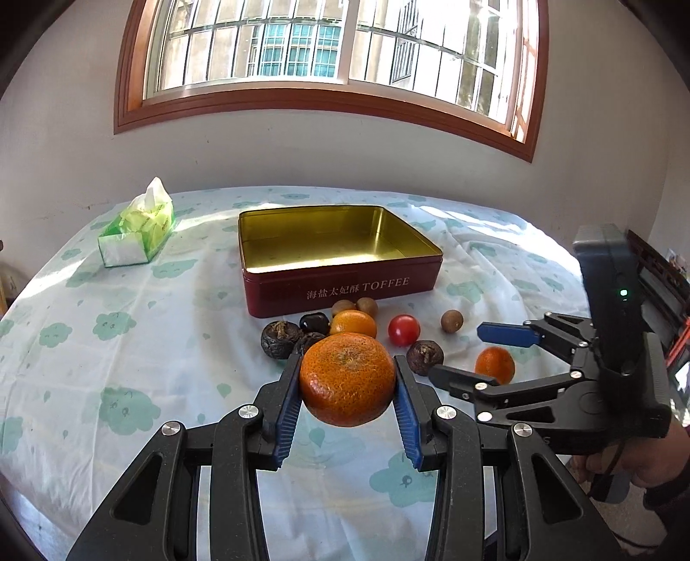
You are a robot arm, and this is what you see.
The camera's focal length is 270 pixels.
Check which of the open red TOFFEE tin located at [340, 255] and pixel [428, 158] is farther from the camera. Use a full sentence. Of the open red TOFFEE tin located at [340, 255] and pixel [428, 158], the one sitting further away is pixel [428, 158].
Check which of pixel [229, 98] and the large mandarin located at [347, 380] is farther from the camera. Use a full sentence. Of pixel [229, 98] and the large mandarin located at [347, 380], the one sitting further away is pixel [229, 98].
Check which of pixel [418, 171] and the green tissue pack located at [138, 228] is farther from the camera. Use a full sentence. Of pixel [418, 171] and the green tissue pack located at [138, 228], the one sitting further away is pixel [418, 171].
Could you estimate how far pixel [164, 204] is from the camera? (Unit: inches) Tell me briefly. Pixel [164, 204] sits 14.2 inches from the camera.
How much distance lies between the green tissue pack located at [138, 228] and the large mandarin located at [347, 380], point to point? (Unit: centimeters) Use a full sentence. In the real scene, the green tissue pack located at [138, 228] and the large mandarin located at [347, 380] are separated by 37.6 centimeters, point to point.
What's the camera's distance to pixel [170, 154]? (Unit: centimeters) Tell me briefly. The depth of pixel [170, 154] is 60.8 centimeters.
